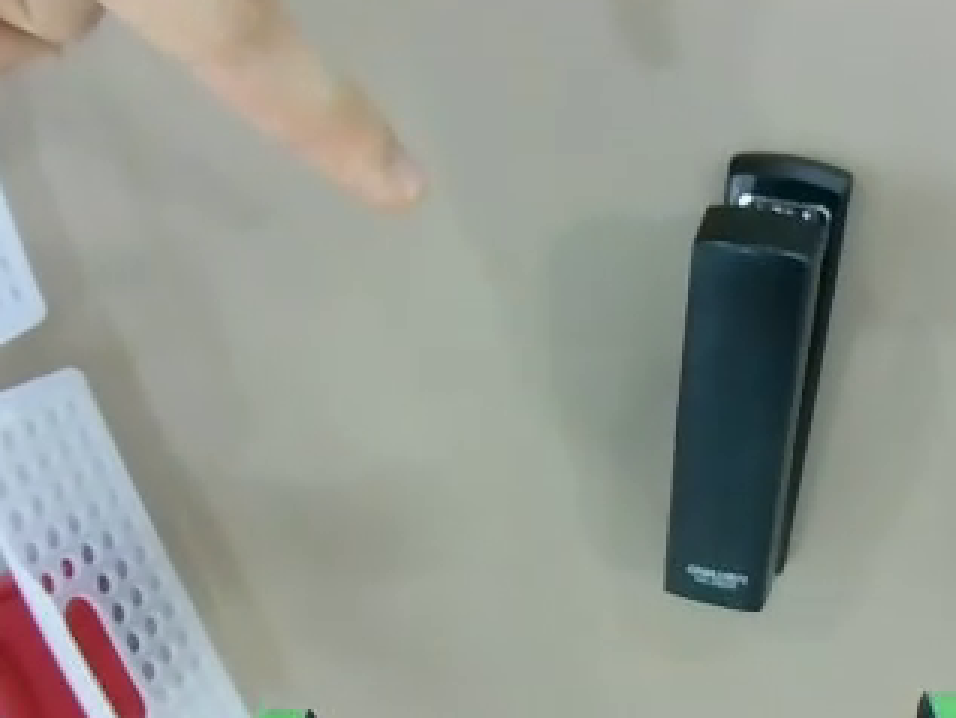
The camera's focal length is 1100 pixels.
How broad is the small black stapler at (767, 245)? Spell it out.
Three centimetres.
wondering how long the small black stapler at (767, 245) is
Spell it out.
Twelve centimetres.
